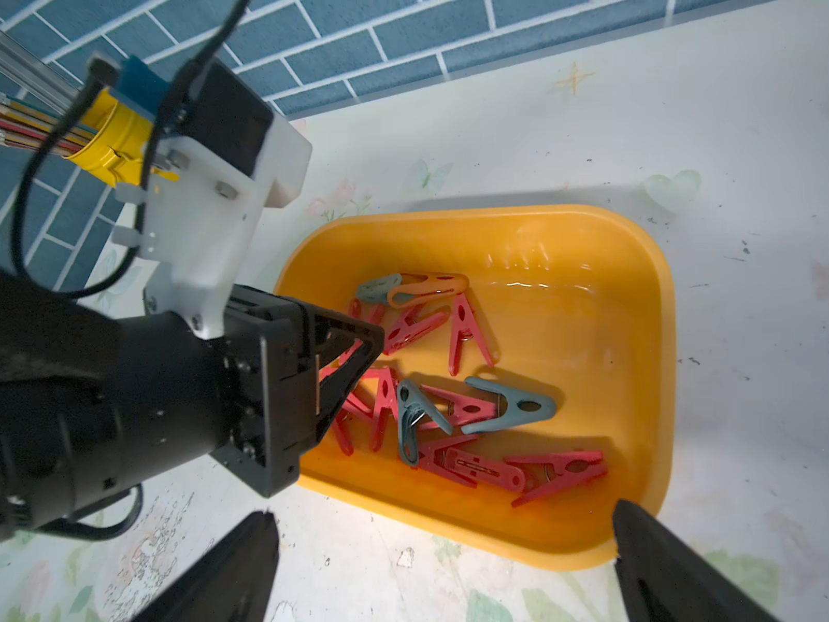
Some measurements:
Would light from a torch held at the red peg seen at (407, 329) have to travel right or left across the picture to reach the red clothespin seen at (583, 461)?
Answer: right
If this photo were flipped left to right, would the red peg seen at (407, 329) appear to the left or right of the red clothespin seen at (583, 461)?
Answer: right
